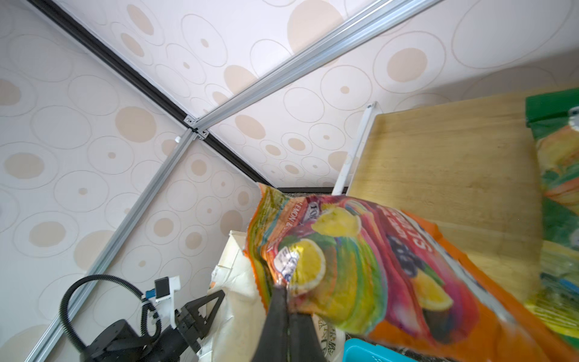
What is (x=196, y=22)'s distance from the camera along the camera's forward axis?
15.94 inches

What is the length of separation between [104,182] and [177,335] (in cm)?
44.6

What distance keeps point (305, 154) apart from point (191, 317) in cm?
49.1

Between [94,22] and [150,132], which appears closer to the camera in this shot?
[94,22]

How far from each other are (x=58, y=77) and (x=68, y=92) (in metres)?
0.036

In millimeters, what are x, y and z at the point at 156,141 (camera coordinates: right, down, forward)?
(-437, -118, 662)

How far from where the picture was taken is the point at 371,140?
0.275 m

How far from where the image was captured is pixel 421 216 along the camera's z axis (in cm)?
18.9

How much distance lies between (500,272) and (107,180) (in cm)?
79.4

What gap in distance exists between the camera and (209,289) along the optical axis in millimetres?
462

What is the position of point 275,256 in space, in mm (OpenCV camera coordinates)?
(-7, 34, 95)

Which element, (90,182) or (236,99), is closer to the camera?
(236,99)

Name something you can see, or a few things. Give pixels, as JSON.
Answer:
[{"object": "orange snack packet", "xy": [369, 260]}]

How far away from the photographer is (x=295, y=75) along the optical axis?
379mm

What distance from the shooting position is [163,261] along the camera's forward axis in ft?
2.183

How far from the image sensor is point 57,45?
515mm

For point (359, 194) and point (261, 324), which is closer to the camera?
point (359, 194)

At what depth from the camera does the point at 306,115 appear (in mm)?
514
